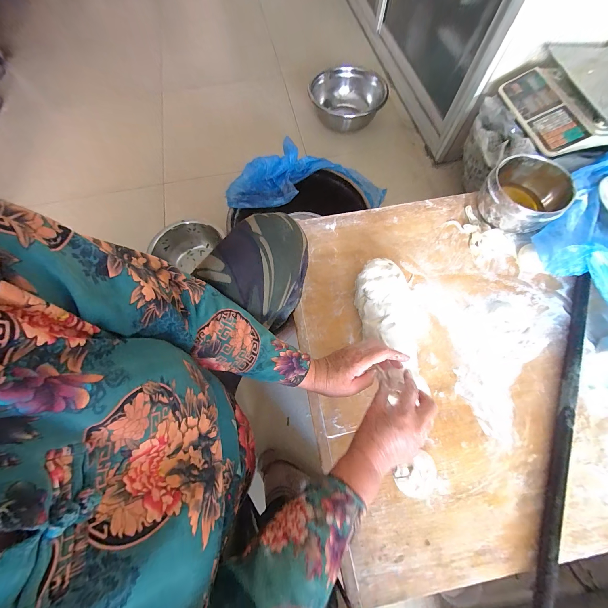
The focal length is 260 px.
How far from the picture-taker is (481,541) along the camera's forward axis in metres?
0.39

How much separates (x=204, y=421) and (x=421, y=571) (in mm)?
397

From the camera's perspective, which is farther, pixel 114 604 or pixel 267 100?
pixel 267 100

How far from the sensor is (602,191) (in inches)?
24.28

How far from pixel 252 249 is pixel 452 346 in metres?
0.41

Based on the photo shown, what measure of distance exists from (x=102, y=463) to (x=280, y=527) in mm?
207

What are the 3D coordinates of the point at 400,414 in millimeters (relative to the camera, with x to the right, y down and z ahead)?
(131, 150, 350)

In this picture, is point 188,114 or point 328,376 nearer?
point 328,376

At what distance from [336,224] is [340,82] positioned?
94.5cm

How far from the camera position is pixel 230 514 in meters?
0.30

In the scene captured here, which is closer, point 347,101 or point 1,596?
point 1,596

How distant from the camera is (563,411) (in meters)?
0.44

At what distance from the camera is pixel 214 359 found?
0.35 m

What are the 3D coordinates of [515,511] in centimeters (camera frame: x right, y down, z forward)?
(32.9, 32.3, 40.2)

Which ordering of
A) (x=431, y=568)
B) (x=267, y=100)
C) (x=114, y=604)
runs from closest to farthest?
(x=114, y=604) → (x=431, y=568) → (x=267, y=100)

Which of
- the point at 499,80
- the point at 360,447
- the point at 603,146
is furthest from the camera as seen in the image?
the point at 499,80

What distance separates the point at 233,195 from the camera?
0.77 meters

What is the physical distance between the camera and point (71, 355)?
0.614 feet

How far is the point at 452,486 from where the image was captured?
1.367ft

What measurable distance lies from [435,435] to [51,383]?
19.82 inches

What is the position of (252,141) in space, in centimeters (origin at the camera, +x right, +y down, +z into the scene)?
(-25.4, -80.5, 128.4)

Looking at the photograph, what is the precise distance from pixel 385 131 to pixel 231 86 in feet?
2.57

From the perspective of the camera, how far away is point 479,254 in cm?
57.1
